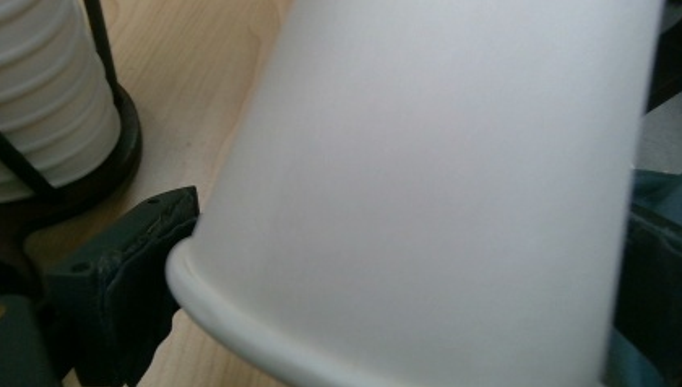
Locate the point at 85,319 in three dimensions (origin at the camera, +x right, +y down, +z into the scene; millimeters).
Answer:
(-44, 22, 60)

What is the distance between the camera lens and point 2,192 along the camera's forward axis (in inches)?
5.91

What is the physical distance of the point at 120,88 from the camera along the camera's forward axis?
20.1cm

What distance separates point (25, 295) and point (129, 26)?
0.188 m

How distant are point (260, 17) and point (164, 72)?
0.099 m

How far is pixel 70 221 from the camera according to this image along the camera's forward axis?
171mm

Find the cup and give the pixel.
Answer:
[435, 186]

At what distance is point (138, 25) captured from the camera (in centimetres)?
24.7

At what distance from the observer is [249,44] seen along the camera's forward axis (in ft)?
0.880

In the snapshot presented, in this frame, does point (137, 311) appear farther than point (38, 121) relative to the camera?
No

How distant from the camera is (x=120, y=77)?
0.726ft

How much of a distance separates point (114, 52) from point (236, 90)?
0.080 meters

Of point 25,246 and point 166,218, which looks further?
point 25,246

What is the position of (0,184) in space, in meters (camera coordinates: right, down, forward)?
(-0.141, -0.004, 0.146)

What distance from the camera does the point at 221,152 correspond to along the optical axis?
0.215 m

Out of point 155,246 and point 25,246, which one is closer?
point 155,246

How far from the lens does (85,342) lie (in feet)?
0.203
